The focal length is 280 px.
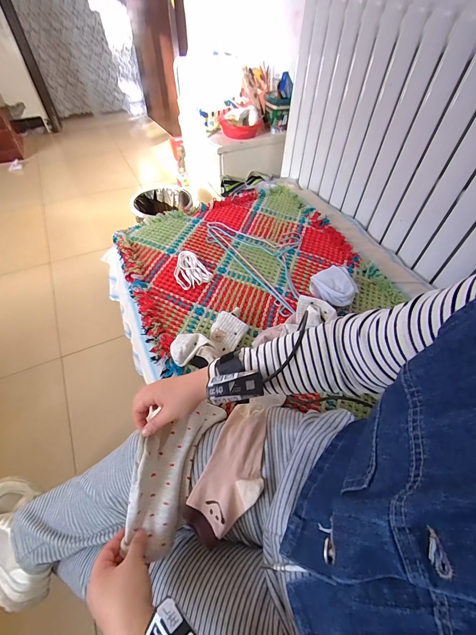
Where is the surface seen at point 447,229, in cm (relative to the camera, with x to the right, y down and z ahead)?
(58.6, -24.8, 79.8)

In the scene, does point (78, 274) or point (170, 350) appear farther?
point (78, 274)

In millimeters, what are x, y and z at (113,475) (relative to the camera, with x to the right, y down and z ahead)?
(-204, 260, 468)

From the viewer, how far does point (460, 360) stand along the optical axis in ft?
0.67

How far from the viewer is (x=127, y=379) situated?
100.3 centimetres

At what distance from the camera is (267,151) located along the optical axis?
4.070ft

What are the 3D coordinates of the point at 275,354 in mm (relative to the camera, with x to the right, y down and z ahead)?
(52, 50, 391)

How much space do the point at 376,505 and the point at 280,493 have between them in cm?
18.4

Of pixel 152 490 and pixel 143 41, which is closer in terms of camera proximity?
pixel 152 490

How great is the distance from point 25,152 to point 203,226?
216.6 centimetres

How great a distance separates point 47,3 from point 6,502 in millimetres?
2805

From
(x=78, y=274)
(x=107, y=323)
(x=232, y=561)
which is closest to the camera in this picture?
(x=232, y=561)

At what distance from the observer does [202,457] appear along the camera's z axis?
1.438 ft

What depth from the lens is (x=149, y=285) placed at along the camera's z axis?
0.73m

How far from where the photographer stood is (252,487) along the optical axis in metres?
0.40

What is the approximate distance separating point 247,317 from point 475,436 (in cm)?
53.1

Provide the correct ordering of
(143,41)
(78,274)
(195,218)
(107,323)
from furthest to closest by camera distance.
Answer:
1. (143,41)
2. (78,274)
3. (107,323)
4. (195,218)

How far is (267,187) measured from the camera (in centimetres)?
106.5

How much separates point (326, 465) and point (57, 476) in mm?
807

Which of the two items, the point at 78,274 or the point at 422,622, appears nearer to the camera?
the point at 422,622

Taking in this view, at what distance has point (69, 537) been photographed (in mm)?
515

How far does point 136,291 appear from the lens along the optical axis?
0.71m

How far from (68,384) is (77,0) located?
8.263 ft
